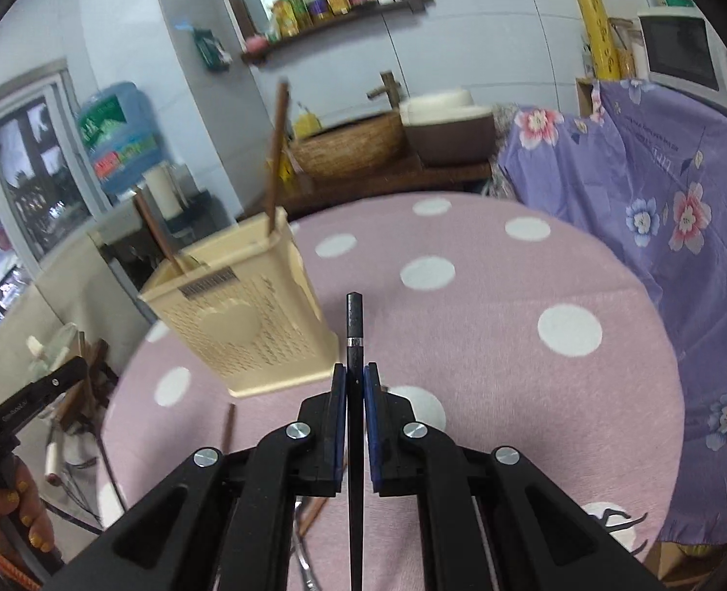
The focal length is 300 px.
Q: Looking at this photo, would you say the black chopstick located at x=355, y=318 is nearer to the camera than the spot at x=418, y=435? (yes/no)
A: no
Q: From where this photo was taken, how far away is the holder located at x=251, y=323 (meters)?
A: 0.238m
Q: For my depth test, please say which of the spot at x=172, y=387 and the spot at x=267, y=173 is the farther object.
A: the spot at x=267, y=173
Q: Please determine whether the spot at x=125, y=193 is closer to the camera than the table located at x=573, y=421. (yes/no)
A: no
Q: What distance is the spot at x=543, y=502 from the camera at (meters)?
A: 0.045m
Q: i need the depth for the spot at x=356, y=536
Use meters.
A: 0.102m
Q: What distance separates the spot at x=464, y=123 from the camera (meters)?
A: 0.565m
